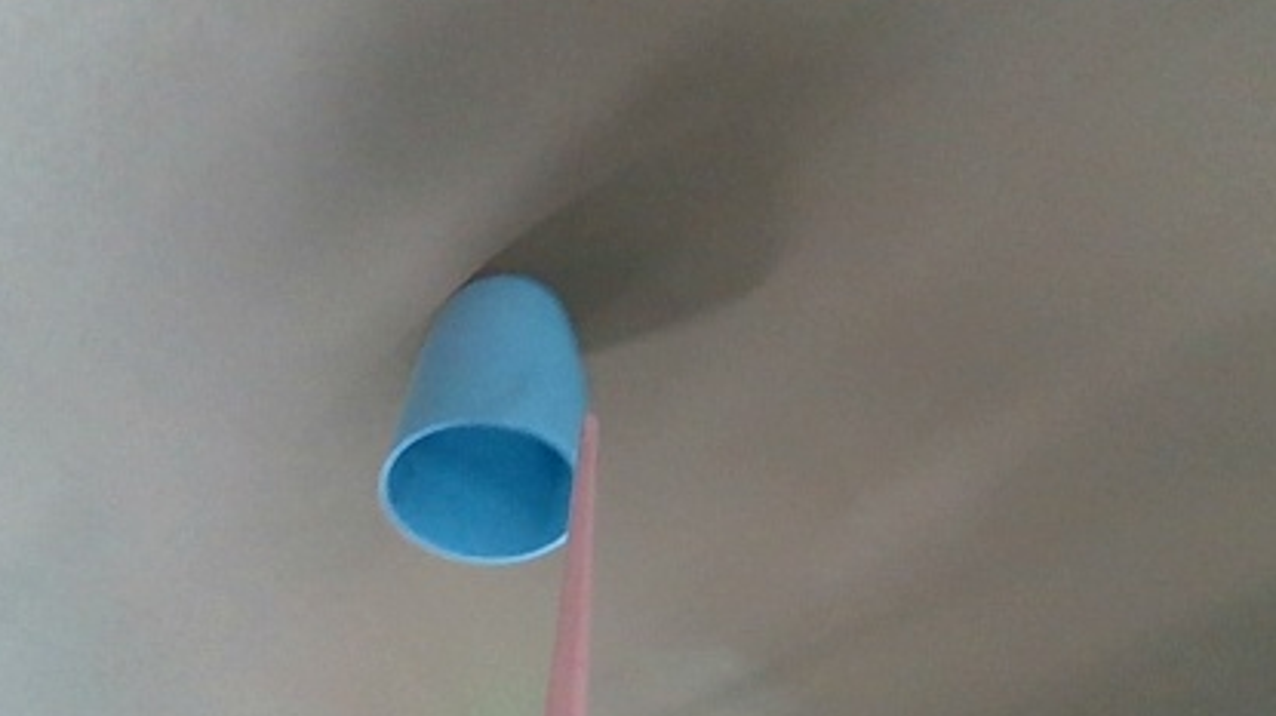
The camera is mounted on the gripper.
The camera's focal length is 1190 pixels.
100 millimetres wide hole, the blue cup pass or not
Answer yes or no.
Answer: Yes.
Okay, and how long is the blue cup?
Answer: 122 millimetres.
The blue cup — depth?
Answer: 481 millimetres.
